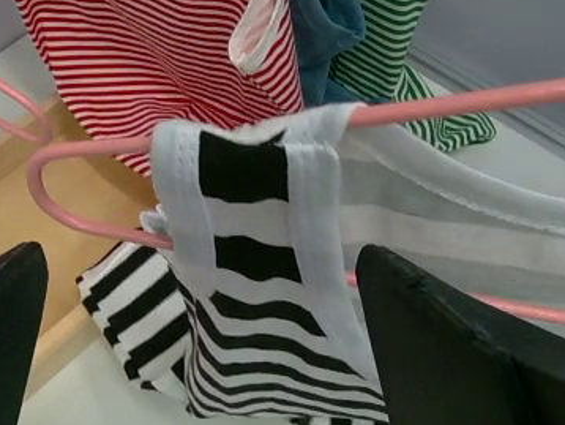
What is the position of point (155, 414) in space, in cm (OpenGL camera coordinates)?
(-11.4, -18.0, -54.6)

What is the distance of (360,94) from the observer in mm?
613

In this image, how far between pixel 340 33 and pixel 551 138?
1.174ft

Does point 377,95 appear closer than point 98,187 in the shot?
Yes

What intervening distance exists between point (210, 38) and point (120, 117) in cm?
15.4

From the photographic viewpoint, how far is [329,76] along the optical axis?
0.622 meters

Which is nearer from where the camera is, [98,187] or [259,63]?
[259,63]

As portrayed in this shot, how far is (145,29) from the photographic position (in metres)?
0.525

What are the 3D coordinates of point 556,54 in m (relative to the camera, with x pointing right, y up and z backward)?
(0.302, 0.176, -0.707)

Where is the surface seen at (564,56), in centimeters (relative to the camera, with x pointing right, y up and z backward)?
(30.8, 17.3, -70.1)

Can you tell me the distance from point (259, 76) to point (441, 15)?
423 millimetres

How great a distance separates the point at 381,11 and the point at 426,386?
1.513 ft

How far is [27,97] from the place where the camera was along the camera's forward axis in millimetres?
719

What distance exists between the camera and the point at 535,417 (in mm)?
79

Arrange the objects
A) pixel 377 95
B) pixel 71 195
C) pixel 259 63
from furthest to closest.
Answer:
pixel 71 195, pixel 377 95, pixel 259 63

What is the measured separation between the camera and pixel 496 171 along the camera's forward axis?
27.04 inches

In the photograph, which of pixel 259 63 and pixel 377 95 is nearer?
pixel 259 63

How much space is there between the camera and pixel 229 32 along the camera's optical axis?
0.471 meters

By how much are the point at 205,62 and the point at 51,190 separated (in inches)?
9.93

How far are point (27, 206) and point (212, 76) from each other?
0.266 m

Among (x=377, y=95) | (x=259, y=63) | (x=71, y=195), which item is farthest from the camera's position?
(x=71, y=195)

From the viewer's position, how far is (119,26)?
557mm

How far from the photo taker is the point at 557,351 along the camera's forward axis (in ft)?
0.301
